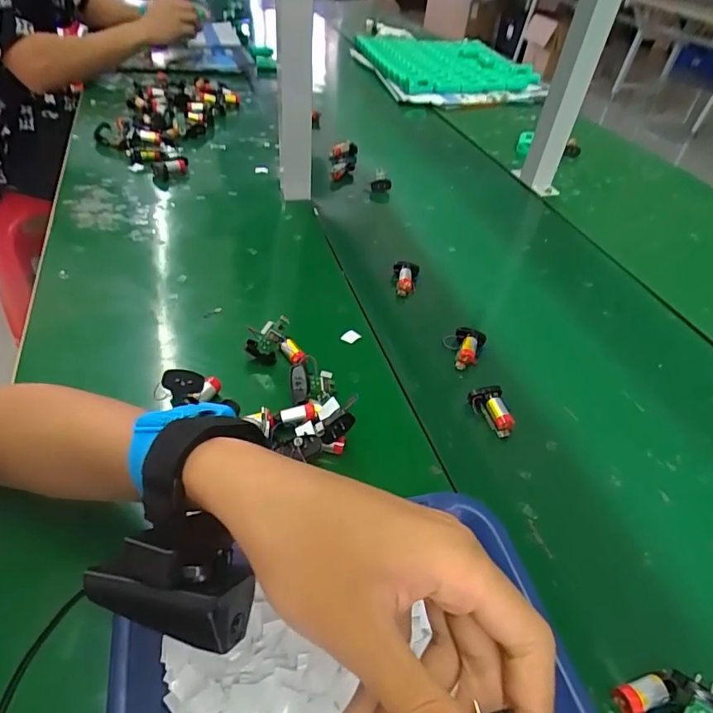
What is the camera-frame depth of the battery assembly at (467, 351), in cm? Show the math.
Opposite edges: (449, 349), (483, 333)
Actual size parallel to the image plane: about 4.1 cm
Apparent size = sqrt((483 - 449)^2 + (349 - 333)^2) = 38 px
Focal length: about 480 px
Depth = focal length * actual size / apparent size = 480 * 4.1 / 38 = 51.8 cm
